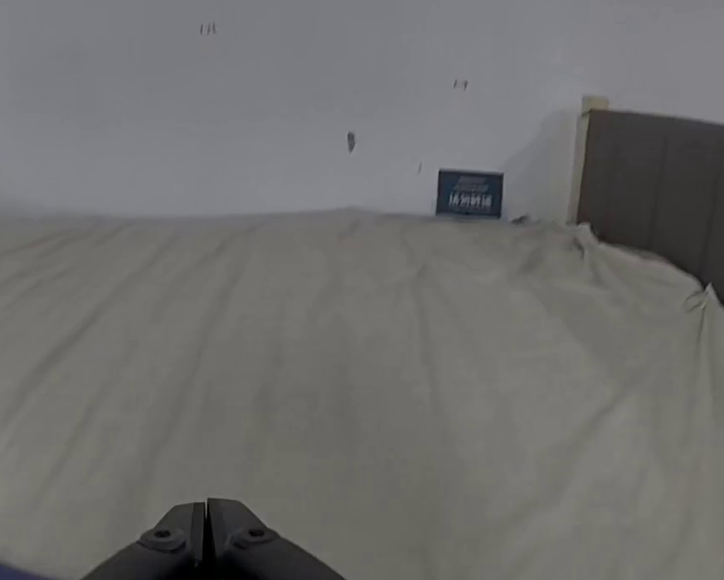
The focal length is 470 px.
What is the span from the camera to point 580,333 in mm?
569

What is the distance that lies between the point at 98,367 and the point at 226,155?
2.607 feet

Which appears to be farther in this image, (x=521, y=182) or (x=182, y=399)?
(x=521, y=182)

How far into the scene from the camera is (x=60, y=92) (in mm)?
961

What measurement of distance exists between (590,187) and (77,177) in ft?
4.199

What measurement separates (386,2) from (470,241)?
597 millimetres

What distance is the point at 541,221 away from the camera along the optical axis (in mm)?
1117

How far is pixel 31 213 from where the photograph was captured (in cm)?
105.4

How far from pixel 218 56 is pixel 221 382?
2.917 feet

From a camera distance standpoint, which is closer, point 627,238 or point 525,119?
point 627,238

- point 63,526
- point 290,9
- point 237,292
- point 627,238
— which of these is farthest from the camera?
point 290,9

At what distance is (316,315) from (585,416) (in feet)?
1.055

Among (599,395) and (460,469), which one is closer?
(460,469)

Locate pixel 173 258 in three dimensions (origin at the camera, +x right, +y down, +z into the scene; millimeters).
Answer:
(-305, -53, 727)

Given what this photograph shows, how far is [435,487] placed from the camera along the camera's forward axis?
1.083 feet

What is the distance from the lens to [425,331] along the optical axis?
0.549 metres

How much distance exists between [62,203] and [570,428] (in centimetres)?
123.4

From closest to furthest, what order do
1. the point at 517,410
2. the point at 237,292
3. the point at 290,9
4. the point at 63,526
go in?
1. the point at 63,526
2. the point at 517,410
3. the point at 237,292
4. the point at 290,9

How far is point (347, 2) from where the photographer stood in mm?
993

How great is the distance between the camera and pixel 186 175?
1085 millimetres

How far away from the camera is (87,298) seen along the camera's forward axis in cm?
54.7

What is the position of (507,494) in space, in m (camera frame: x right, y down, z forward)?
(0.116, 0.147, 0.328)

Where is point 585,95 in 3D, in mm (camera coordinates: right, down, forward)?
(620, -492, 1124)
